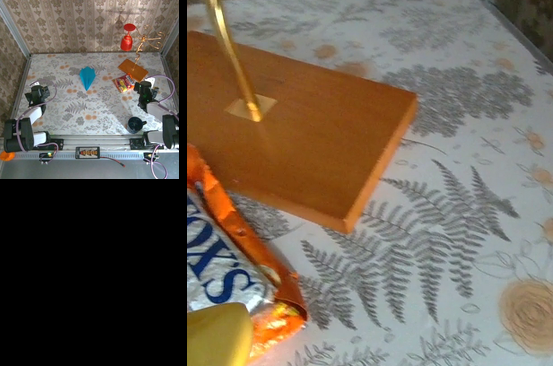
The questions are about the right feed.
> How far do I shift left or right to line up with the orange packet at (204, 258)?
108 millimeters left
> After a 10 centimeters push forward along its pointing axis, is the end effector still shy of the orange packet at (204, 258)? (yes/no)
no
